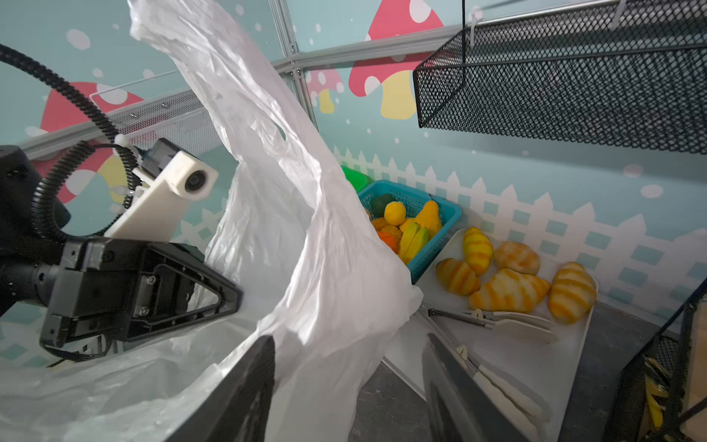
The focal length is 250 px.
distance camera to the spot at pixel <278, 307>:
10.2 cm
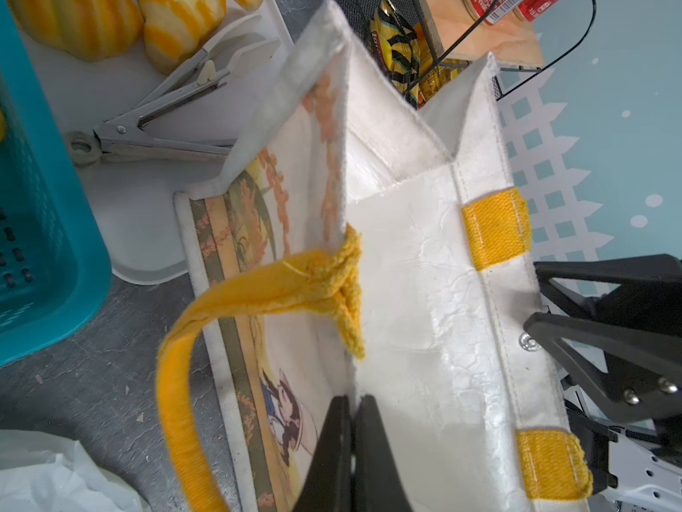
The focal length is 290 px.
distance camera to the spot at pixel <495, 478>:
19.5 cm
